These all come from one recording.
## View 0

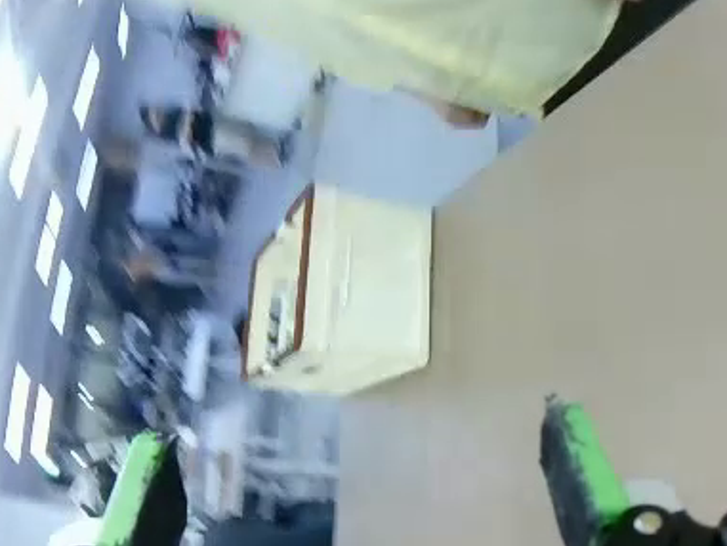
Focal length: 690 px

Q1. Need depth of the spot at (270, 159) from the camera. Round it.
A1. 576cm

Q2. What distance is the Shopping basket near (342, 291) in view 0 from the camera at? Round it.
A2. 98cm

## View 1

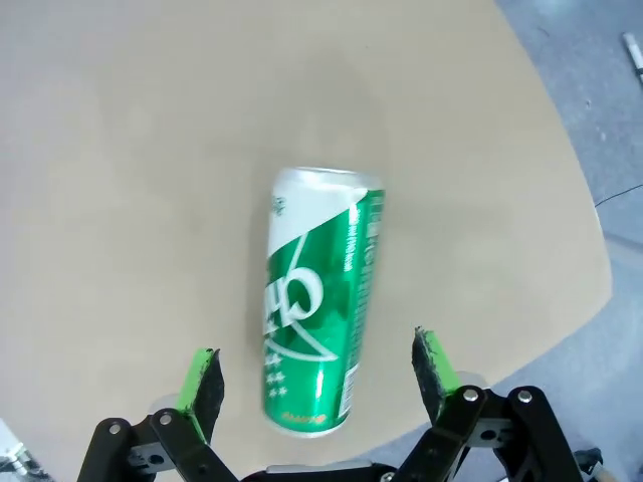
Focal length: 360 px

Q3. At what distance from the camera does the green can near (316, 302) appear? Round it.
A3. 15cm

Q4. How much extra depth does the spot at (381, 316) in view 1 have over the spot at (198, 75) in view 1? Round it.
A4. 3cm

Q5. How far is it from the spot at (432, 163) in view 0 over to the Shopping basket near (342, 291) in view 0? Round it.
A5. 226cm

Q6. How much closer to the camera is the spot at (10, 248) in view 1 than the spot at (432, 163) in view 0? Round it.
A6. 293cm

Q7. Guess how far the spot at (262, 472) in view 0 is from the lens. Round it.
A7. 368cm

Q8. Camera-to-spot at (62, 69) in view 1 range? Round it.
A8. 18cm

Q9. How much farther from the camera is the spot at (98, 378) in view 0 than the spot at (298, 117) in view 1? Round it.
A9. 471cm

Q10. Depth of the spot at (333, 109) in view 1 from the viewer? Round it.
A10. 19cm

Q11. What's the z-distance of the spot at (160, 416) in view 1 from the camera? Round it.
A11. 9cm

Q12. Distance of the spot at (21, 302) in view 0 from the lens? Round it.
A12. 471cm

